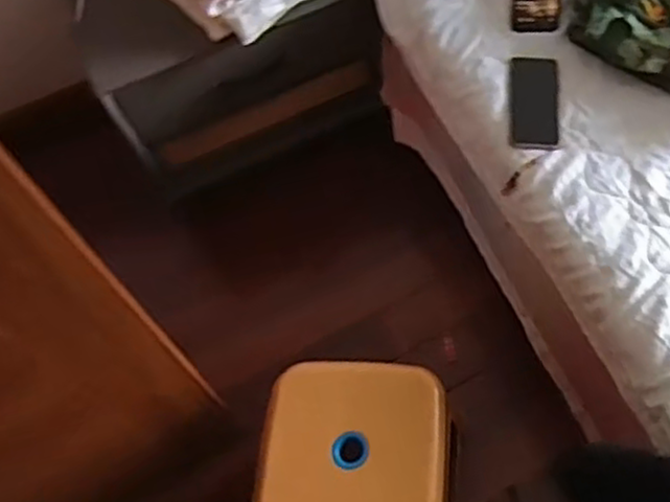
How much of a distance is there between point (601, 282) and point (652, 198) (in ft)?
0.48

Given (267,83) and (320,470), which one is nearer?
(320,470)

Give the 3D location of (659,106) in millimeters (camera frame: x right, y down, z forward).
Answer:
(487, -217, 1065)

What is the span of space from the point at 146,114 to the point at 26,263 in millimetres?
689

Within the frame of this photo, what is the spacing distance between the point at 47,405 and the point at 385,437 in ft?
1.40

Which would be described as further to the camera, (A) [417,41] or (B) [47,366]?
(A) [417,41]

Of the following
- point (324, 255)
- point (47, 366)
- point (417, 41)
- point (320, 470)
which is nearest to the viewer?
point (47, 366)

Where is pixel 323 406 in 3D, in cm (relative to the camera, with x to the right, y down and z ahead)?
(-1.1, 21.3, 107.3)

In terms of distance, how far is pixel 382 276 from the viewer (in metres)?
1.79

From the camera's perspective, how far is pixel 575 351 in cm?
119.1

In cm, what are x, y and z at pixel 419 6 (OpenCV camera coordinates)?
(14.0, -40.0, 119.7)

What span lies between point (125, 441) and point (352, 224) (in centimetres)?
76.7

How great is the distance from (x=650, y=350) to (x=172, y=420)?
2.319 feet

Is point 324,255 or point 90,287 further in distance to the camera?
point 324,255

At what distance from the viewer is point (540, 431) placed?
64.96 inches

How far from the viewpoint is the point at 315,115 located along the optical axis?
5.480 ft

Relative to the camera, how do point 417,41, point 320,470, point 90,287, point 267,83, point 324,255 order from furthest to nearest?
point 324,255, point 267,83, point 417,41, point 320,470, point 90,287

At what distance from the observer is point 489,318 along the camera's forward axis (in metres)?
1.76

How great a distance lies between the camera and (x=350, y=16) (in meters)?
1.46

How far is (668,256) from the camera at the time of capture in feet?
3.13

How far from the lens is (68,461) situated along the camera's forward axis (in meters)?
1.14

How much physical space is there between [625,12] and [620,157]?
0.751ft

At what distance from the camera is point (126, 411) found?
3.602ft
